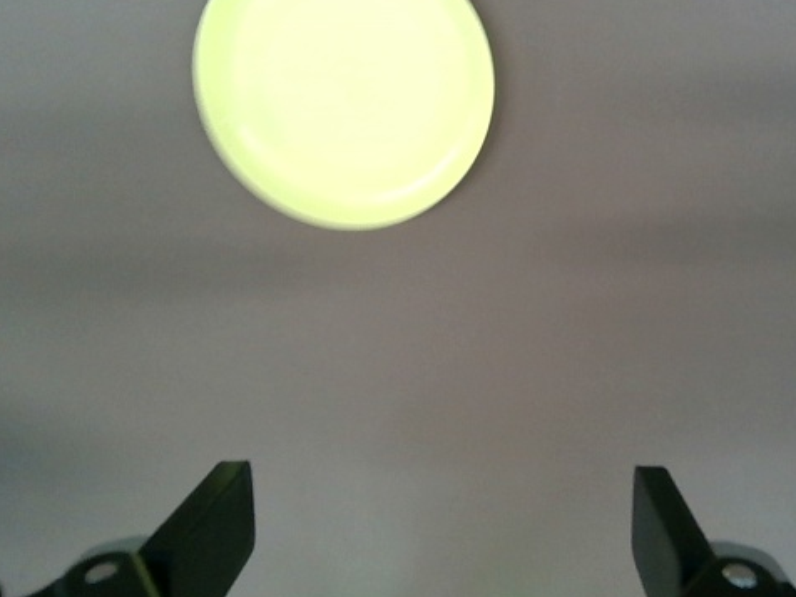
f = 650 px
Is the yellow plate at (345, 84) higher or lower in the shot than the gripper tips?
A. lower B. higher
B
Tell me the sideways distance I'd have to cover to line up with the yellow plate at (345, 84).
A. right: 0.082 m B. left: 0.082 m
B
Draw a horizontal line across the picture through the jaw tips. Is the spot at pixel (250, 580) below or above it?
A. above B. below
B
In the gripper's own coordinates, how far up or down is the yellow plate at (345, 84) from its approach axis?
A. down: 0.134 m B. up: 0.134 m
B
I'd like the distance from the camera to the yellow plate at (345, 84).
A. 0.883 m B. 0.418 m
B
